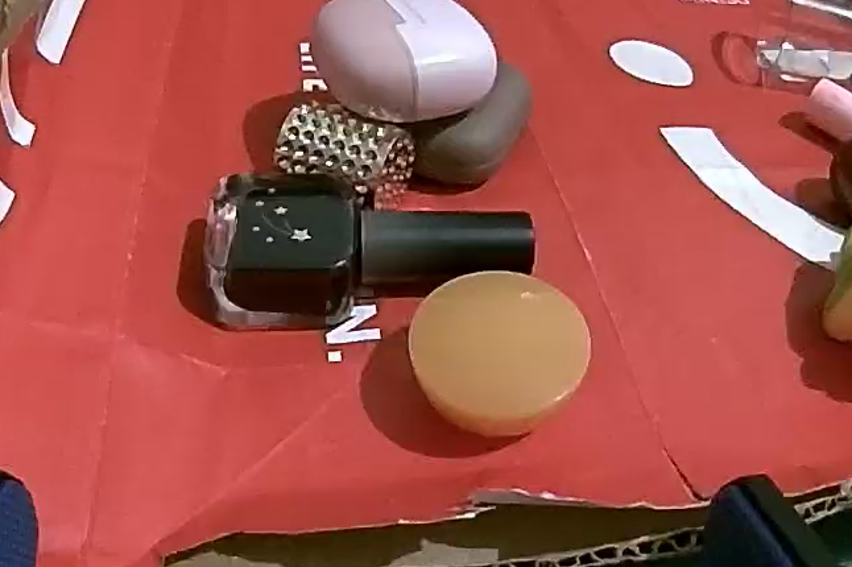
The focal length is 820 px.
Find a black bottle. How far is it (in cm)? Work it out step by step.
Position in the image: (294, 251)
Endpoints: (206, 251), (533, 251)
Span in pixels = 533 - 206 = 327 px
Actual span ~ 7.5 cm
Depth = focal length * actual span / span in pixels = 820 * 7.5 / 327 = 18.8 cm
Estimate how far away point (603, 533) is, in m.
0.122
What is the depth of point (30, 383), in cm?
15.1
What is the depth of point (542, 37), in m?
0.285
